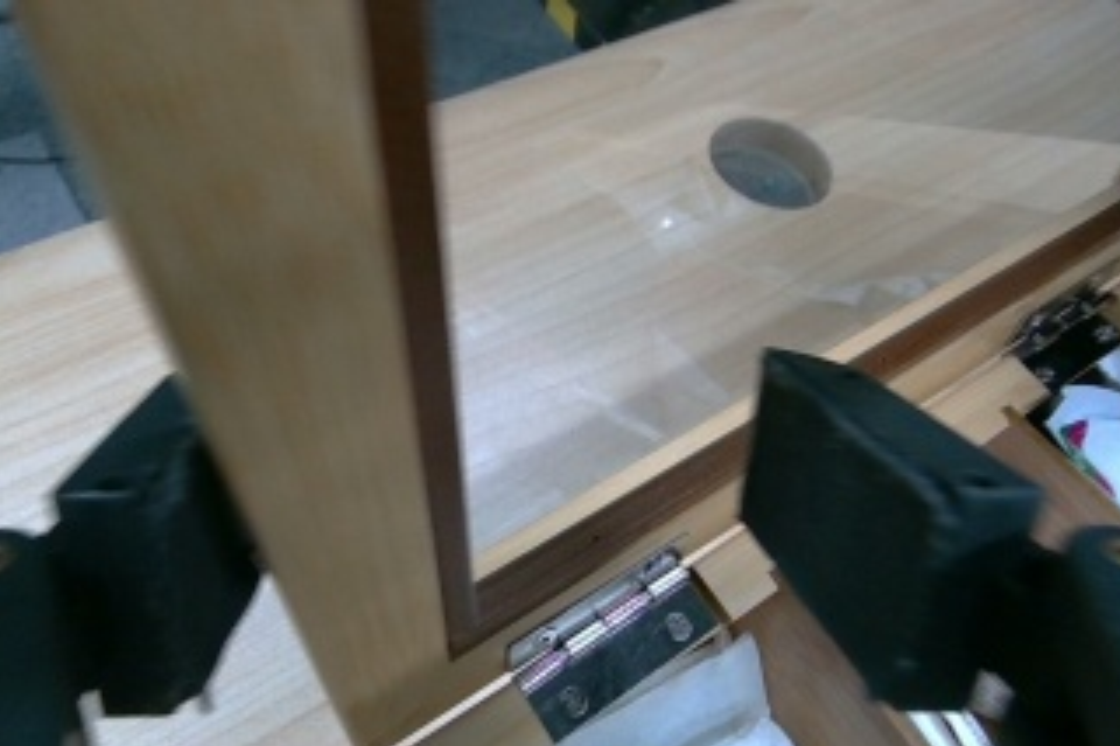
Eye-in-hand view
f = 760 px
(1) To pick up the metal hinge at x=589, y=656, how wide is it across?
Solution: 1.7 cm.
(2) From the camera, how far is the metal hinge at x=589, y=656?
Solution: 12.9 cm.
